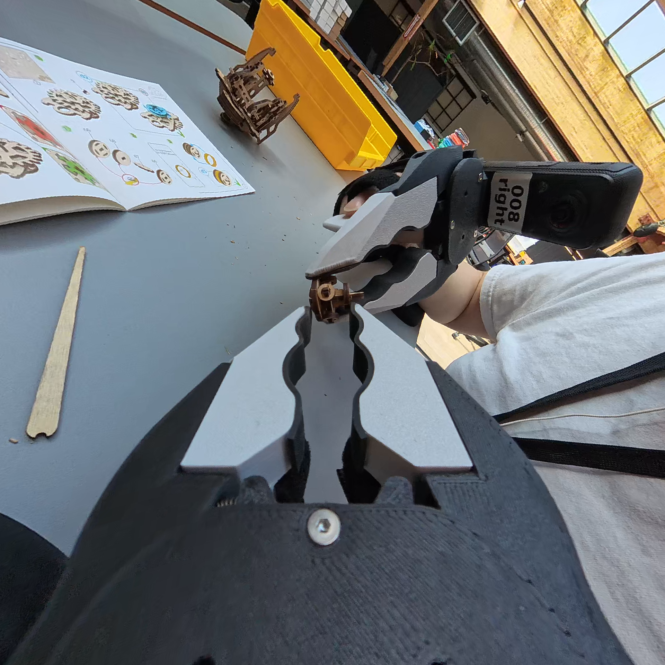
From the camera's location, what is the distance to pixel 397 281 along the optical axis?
179mm

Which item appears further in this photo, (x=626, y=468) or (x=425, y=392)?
(x=626, y=468)

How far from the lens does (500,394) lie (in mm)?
247

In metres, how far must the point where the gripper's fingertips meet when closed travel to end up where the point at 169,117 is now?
0.287

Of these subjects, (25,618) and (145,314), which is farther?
(145,314)

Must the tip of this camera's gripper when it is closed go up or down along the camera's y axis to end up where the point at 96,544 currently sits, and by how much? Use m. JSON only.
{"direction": "down", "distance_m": 0.054}

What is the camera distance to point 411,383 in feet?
0.282

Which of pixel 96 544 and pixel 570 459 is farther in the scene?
pixel 570 459

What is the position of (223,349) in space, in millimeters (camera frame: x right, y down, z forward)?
(-73, 12, 188)

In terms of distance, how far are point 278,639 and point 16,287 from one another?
180mm

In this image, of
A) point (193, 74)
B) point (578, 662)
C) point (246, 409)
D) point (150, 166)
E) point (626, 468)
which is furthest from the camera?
point (193, 74)

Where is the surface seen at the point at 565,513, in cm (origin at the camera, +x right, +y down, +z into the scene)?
(13.7, 10.7, 16.5)

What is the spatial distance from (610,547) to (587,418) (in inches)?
3.01

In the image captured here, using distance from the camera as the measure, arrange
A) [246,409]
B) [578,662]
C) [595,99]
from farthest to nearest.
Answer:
1. [595,99]
2. [246,409]
3. [578,662]

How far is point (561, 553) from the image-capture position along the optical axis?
0.163ft

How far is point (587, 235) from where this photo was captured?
162 mm

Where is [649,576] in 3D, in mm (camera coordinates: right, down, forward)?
(151, 117, 133)

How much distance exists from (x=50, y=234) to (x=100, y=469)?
12.9 cm

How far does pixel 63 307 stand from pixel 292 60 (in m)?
0.590

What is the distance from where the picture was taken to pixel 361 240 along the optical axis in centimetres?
14.7

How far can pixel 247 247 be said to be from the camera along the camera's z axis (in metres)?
0.258

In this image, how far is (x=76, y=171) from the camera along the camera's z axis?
16.8cm

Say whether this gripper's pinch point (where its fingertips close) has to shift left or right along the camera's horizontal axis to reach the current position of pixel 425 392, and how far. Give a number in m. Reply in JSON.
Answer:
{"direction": "right", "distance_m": 0.028}

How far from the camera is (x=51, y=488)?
107 mm

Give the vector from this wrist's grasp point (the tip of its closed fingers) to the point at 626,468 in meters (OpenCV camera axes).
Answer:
(0.171, 0.093, 0.010)

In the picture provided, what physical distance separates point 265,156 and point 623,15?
24.805ft
